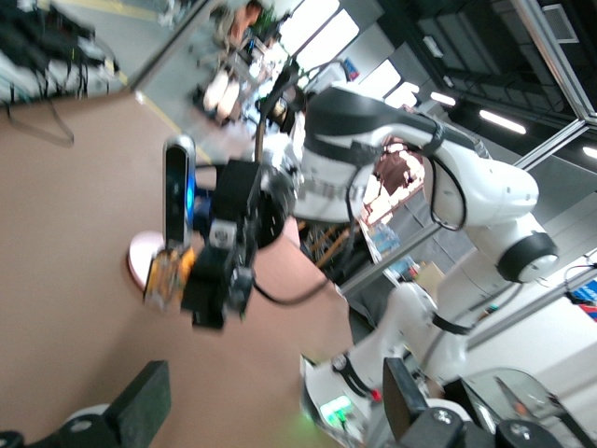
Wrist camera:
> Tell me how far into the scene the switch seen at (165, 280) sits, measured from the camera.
~0.388m
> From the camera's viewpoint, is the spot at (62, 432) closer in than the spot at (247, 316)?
yep
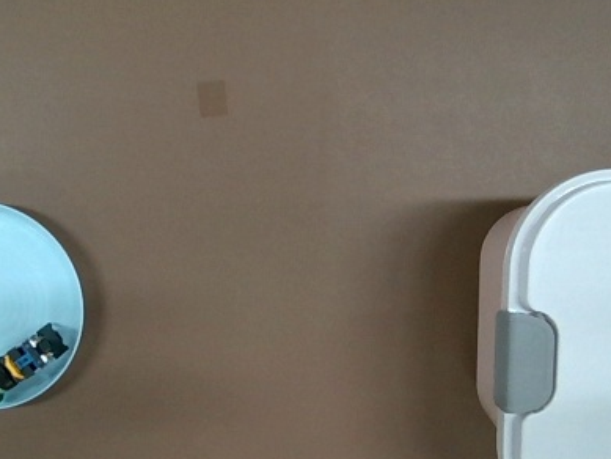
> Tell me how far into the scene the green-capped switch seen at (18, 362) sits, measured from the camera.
~0.487m
